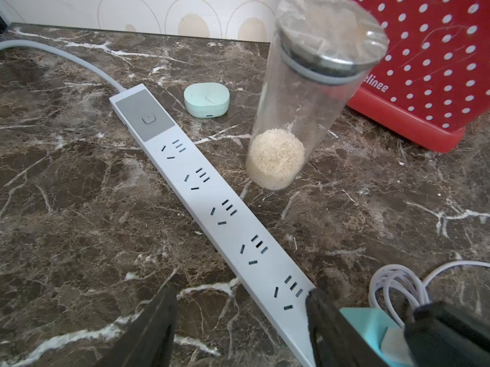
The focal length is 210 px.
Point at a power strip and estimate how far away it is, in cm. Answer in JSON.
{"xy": [278, 284], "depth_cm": 17.2}
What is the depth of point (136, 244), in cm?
20.0
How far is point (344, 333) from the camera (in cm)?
6.6
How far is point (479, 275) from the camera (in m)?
0.227
